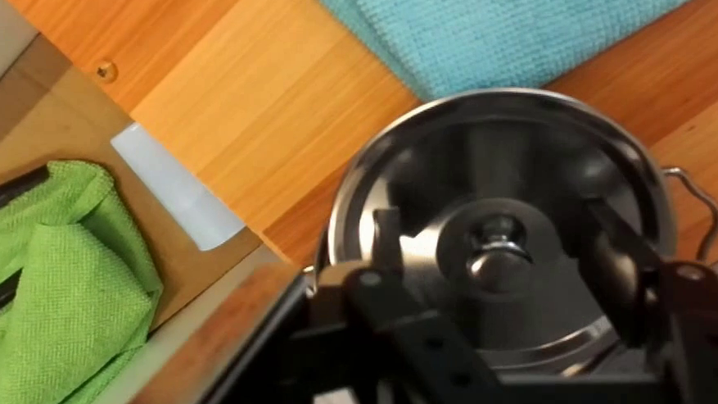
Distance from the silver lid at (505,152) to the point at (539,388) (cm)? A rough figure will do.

9 centimeters

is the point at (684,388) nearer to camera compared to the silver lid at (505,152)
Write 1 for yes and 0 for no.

1

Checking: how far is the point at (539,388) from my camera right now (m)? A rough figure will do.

0.09 meters

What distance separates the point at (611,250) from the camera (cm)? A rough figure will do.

14 centimeters

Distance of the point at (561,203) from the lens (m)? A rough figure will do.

0.17 meters

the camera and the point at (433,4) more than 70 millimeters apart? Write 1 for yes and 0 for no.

1

